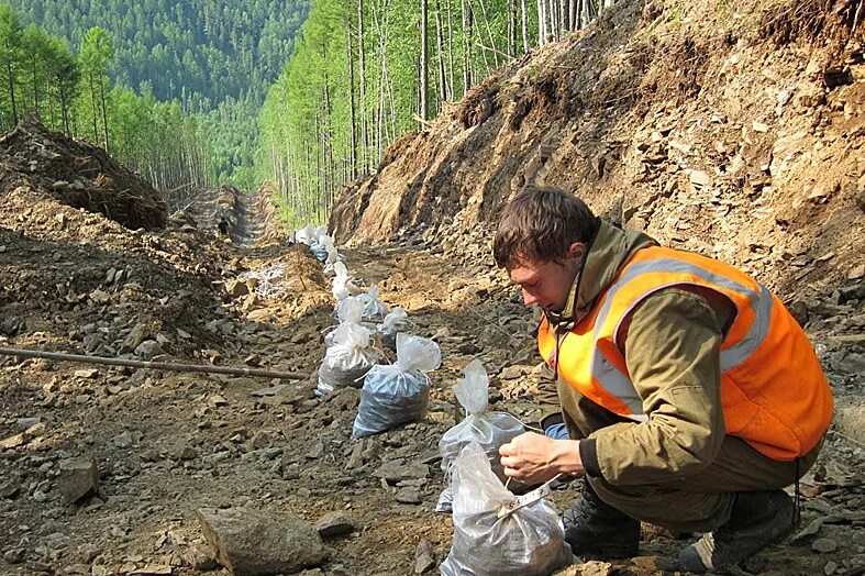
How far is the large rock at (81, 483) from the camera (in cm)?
414.5
